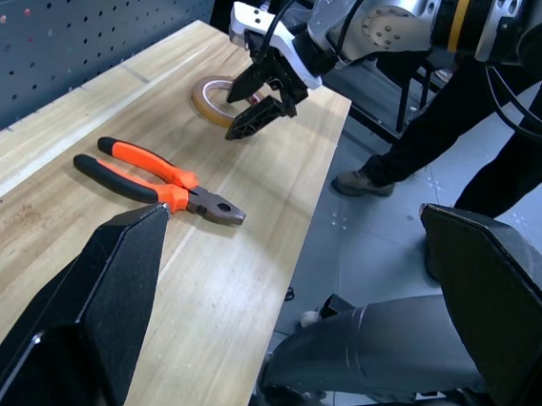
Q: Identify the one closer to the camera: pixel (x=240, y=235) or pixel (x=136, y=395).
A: pixel (x=136, y=395)
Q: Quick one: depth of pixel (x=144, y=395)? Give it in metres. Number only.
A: 0.225
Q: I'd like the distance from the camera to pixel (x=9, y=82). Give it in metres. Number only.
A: 0.302
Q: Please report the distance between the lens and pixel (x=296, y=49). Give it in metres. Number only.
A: 0.362
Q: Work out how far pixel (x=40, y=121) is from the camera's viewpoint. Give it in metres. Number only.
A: 0.337
